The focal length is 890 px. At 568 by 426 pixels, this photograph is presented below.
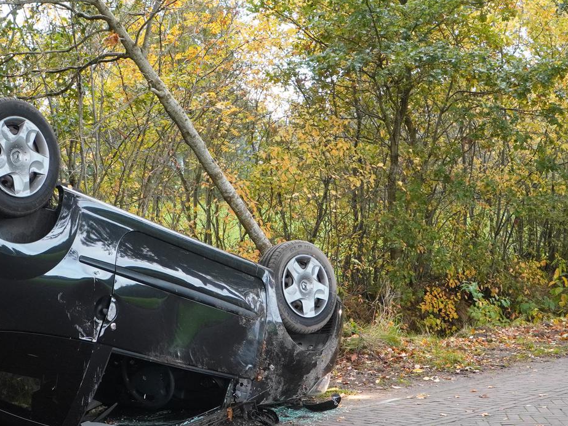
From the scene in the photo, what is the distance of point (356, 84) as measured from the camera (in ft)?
49.5

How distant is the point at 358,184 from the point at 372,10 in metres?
2.93

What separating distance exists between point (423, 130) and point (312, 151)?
2557 mm

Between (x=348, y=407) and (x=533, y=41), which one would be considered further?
(x=533, y=41)

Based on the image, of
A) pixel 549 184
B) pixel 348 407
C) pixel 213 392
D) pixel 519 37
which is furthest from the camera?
pixel 519 37

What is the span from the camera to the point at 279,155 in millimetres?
14346

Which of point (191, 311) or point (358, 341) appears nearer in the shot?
point (191, 311)

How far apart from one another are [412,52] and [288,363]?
26.0ft

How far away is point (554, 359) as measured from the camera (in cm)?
1045

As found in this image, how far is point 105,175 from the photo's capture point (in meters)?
12.5

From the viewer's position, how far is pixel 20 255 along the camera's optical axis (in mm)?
5013

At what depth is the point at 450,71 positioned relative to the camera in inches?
561

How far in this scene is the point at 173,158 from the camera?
43.7 feet

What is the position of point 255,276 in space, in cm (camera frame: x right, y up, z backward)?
(-21, -47, -653)

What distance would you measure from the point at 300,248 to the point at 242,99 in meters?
7.84

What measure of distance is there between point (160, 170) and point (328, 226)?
11.4 ft

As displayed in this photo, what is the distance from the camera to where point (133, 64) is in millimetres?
12340

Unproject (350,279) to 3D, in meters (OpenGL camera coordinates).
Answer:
(1.19, -1.20, -15.83)

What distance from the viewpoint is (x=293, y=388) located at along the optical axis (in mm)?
6869

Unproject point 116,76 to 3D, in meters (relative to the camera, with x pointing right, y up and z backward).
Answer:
(-2.30, 1.88, -12.24)

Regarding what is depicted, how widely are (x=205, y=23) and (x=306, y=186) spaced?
3063mm

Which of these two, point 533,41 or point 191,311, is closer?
point 191,311

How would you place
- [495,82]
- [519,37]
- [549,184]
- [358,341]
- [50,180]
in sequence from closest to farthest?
1. [50,180]
2. [358,341]
3. [495,82]
4. [549,184]
5. [519,37]
